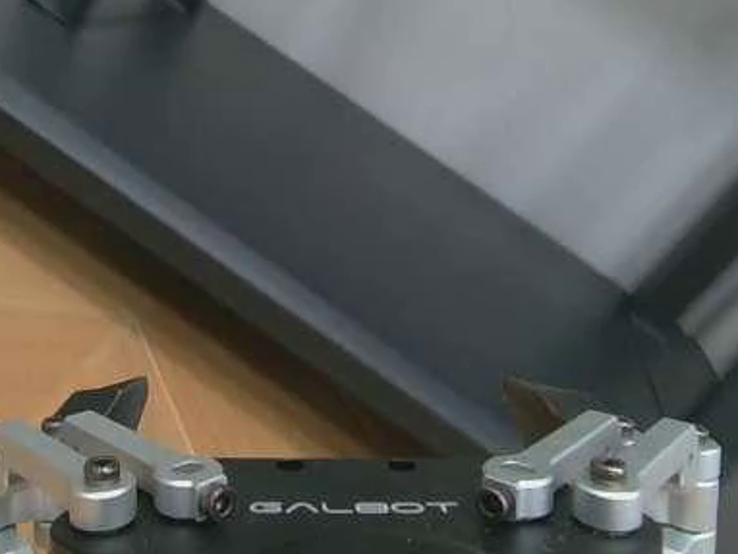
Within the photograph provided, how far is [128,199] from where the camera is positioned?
1.217 ft

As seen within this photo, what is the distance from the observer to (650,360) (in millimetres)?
620

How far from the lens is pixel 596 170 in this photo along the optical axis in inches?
30.48

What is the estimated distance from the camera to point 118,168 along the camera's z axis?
37.8 cm

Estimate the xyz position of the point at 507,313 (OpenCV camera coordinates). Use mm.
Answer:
(92, 24, 525)

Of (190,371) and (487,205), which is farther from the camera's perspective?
(487,205)

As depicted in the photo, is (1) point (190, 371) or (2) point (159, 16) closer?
(1) point (190, 371)

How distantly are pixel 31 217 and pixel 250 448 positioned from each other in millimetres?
196

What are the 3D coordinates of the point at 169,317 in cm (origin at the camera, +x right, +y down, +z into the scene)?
(-12.2, 2.5, 45.2)

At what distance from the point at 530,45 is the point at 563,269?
0.731 ft

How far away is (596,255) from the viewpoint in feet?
2.649

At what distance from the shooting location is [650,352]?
0.639 m

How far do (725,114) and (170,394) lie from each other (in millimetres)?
598

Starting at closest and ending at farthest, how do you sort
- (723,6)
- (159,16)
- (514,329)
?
(514,329) < (159,16) < (723,6)

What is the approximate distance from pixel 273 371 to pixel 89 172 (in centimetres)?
17.5

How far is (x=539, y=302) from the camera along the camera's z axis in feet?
1.903

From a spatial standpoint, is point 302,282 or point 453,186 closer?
point 302,282

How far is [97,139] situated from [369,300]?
17.1 cm

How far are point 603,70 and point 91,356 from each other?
56.5 cm

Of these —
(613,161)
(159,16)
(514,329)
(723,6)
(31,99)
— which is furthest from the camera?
(613,161)

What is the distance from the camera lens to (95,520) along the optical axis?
0.372 ft

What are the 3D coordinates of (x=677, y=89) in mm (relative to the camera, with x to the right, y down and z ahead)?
(291, -179, 736)

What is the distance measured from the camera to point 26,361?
355 millimetres
